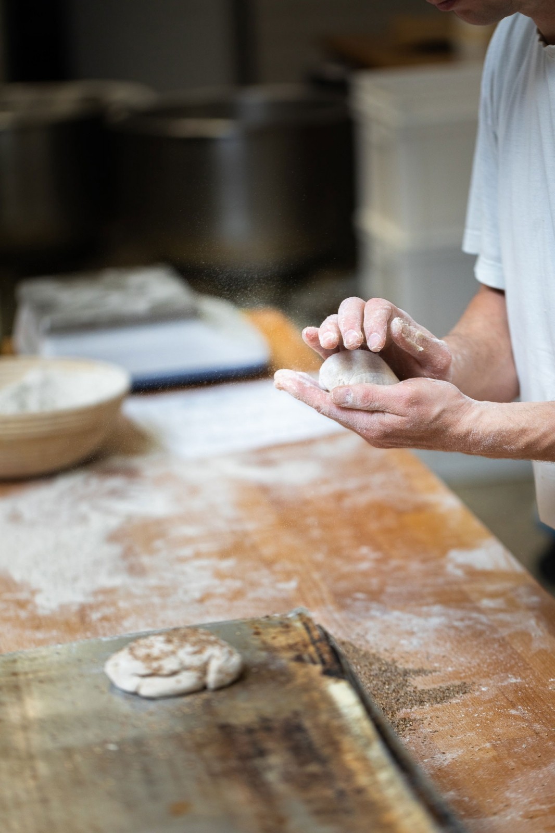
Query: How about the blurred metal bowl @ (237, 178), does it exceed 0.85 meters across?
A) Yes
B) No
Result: B
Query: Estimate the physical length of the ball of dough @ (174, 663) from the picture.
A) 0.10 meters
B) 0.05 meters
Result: A
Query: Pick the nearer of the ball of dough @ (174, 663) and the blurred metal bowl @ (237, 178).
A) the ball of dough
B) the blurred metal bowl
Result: A
